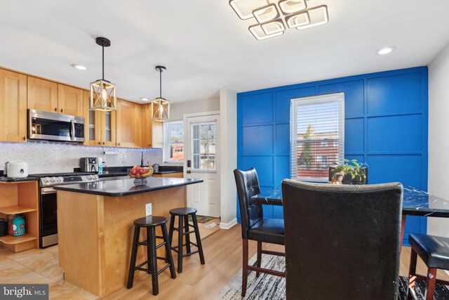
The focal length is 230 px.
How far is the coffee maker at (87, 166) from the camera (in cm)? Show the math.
Endpoints: (79, 165), (98, 165)
True span ≈ 34.4 cm
Span in the image = 98 - 79 = 19 px
Depth = focal length × true span / span in the image = 230 × 34.4 / 19 = 416.4 cm
